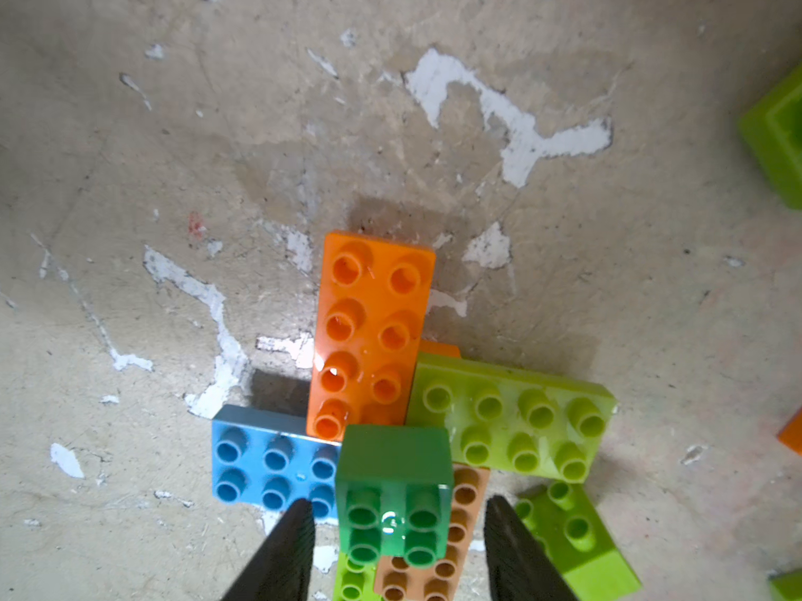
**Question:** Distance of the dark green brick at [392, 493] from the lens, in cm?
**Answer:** I'd estimate 9.5 cm.

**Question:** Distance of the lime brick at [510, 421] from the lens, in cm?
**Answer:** I'd estimate 11.3 cm.

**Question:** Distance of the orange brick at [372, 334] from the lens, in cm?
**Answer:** I'd estimate 10.6 cm.

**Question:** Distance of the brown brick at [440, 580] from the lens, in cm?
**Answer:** I'd estimate 13.6 cm.

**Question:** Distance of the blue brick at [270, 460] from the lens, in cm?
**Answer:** I'd estimate 12.2 cm.

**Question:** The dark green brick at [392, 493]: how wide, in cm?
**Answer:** Maybe 3.1 cm.

